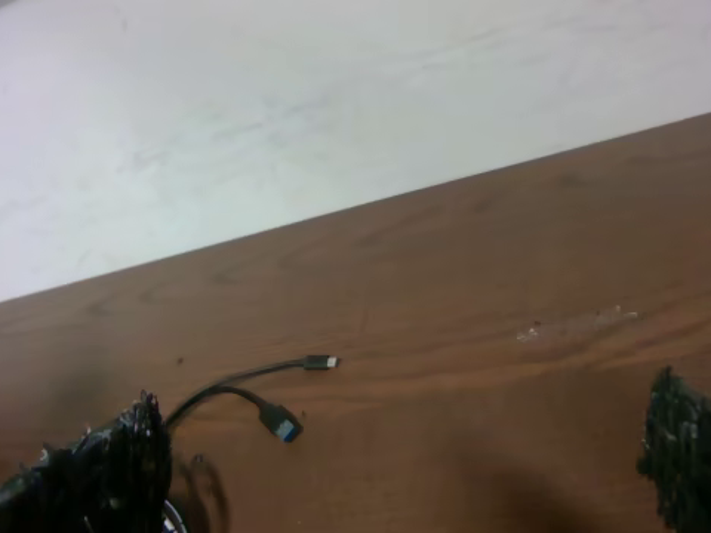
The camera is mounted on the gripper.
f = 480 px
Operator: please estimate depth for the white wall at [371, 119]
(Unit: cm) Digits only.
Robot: 58
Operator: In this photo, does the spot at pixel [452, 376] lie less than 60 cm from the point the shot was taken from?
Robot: Yes.
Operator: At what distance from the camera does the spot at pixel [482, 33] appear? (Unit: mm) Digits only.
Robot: 507
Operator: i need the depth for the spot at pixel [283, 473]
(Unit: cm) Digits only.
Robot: 32
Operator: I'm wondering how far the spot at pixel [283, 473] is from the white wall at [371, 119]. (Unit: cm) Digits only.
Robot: 41
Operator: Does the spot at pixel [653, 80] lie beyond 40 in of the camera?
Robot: No.
